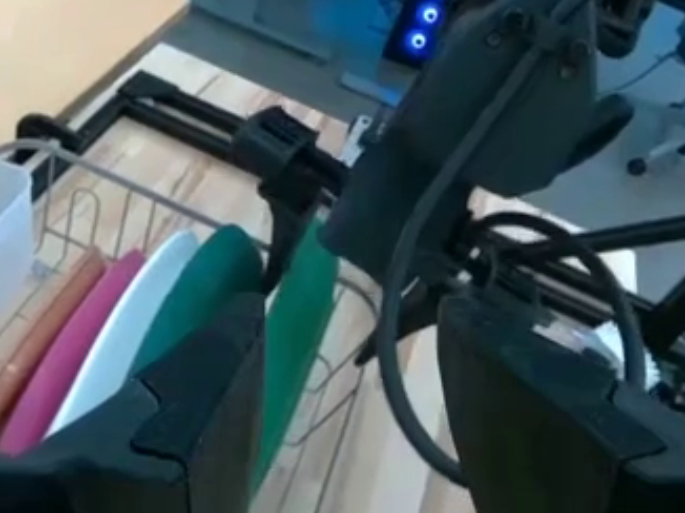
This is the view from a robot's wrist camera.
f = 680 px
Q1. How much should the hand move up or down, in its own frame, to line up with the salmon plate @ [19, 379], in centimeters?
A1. 21.8 cm down

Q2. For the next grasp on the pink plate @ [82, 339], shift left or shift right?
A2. Left

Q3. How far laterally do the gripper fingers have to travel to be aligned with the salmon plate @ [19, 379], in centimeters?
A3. 19.8 cm left

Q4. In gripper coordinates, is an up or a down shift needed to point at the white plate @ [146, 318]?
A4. Down

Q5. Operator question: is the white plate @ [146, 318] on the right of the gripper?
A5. Nope

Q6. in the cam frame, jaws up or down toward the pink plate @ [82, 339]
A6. Down

